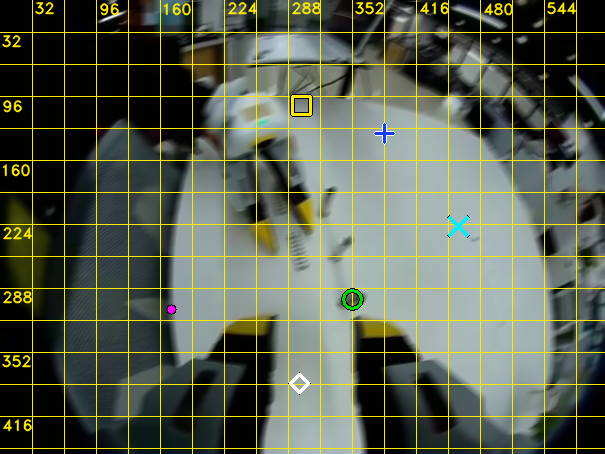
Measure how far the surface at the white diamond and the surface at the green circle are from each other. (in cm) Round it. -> 13
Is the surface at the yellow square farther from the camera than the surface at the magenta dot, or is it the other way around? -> surface at the yellow square
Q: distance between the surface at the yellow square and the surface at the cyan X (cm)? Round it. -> 48
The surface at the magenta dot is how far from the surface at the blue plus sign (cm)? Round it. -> 58
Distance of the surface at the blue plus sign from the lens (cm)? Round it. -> 44
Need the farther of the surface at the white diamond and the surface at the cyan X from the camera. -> surface at the cyan X
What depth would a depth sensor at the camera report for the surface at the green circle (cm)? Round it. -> 21
